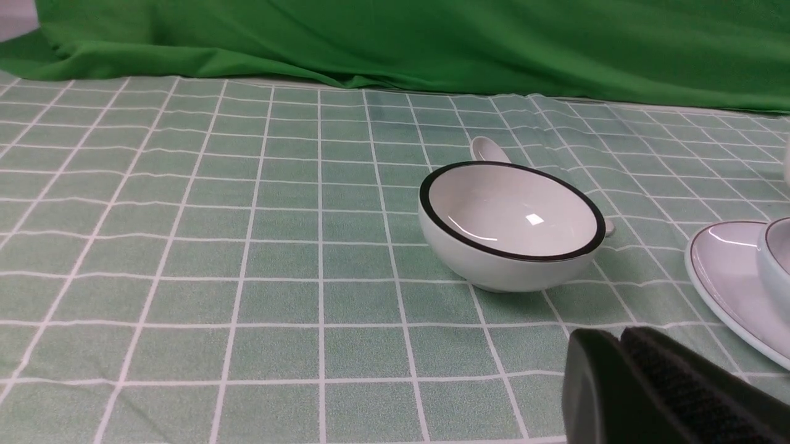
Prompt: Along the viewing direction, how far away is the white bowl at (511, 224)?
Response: Estimated at 14.5 in.

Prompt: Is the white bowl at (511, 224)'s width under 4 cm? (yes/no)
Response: no

